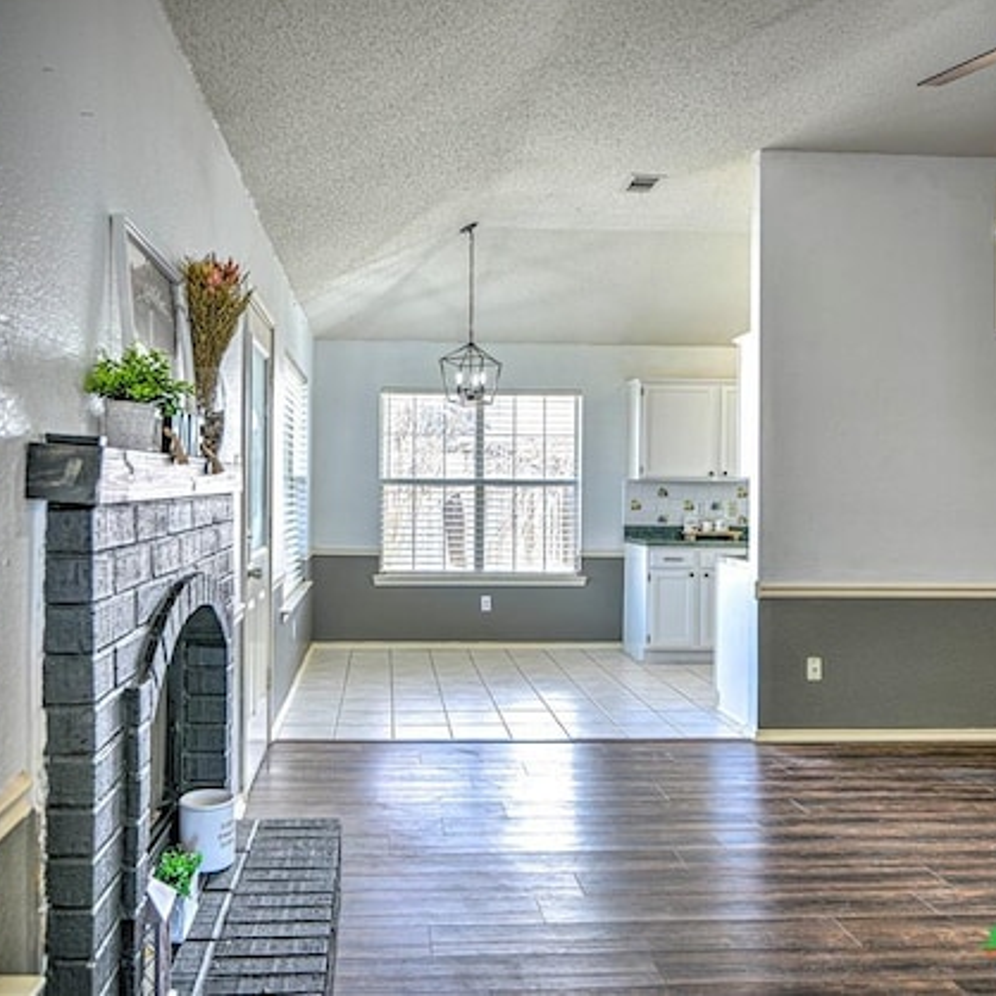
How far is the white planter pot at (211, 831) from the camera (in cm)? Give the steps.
Edges: (209, 787), (209, 874)
True size ≈ 24.3 cm
Apparent size = 874 - 787 = 87 px
Focal length ≈ 910 px
Depth = focal length * true size / apparent size = 910 * 24.3 / 87 = 254.2 cm
